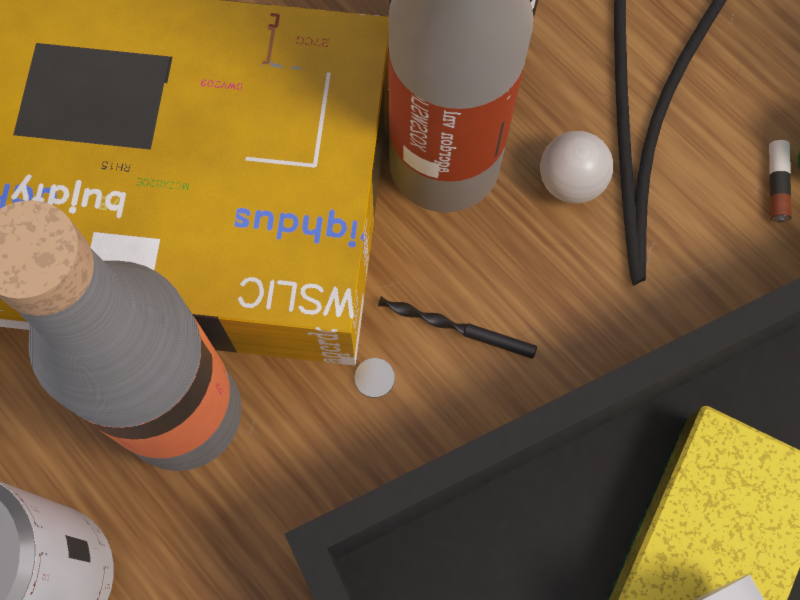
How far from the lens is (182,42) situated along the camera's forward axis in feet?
1.67

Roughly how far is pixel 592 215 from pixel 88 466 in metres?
0.29

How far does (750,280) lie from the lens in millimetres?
539

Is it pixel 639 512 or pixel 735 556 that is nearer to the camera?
pixel 735 556

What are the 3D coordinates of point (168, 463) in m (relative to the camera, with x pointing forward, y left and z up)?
(0.484, 0.109, -0.077)

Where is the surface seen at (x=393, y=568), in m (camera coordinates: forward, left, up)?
(0.491, 0.003, -0.128)

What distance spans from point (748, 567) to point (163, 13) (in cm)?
38.3

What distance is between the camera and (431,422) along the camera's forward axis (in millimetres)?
515

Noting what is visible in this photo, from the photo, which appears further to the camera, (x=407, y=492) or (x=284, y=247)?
(x=284, y=247)

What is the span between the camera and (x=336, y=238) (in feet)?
1.57

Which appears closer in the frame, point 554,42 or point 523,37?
point 523,37

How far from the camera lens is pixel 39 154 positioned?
0.49 metres

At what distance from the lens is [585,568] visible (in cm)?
49.2

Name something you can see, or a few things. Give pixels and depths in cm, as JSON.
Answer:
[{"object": "bottle", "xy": [115, 342], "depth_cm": 34.7}, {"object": "battery", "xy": [780, 181], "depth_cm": 54.5}]

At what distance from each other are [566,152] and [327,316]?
0.15 meters

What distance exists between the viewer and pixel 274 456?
0.51m

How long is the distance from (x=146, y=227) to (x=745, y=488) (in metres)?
0.30

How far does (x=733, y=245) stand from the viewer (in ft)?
1.79
